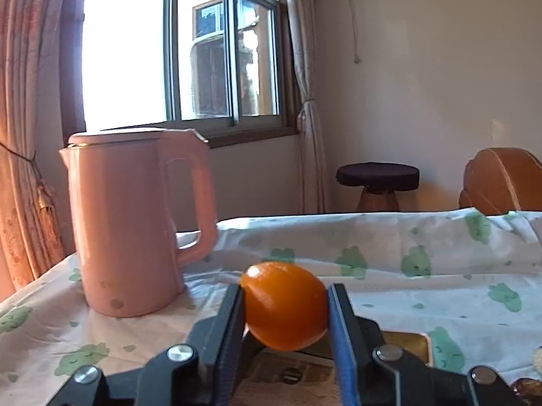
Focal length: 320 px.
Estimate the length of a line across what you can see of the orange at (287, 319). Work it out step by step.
Actual size ≈ 3.5 cm
Endpoints: (280, 262), (292, 351)
Size in pixels = √((292 - 280)² + (351 - 262)²) = 90 px
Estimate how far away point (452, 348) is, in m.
0.255
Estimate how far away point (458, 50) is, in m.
1.959
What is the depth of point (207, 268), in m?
0.431
